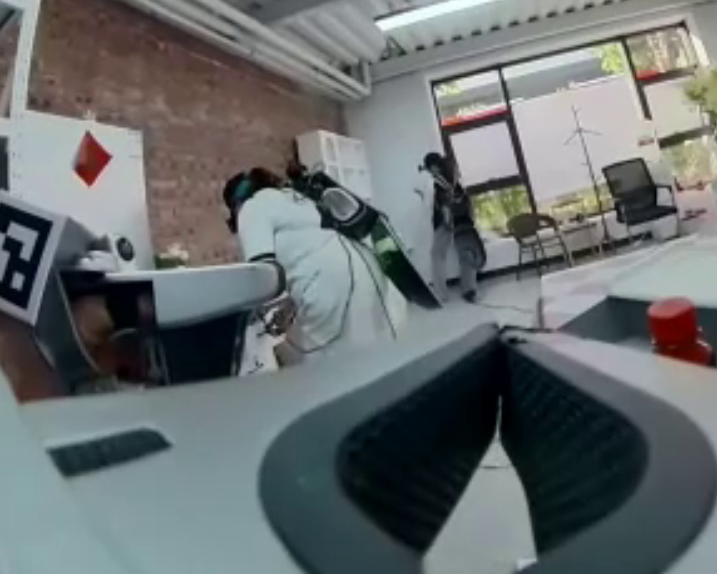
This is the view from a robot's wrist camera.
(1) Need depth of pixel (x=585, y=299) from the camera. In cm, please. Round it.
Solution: 56
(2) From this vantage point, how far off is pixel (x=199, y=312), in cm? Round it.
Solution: 25
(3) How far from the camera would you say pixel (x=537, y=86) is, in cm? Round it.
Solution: 364
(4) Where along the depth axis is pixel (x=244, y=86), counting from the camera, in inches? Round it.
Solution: 122
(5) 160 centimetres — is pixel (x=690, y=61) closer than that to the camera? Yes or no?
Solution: No
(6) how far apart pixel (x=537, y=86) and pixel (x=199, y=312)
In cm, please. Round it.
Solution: 462
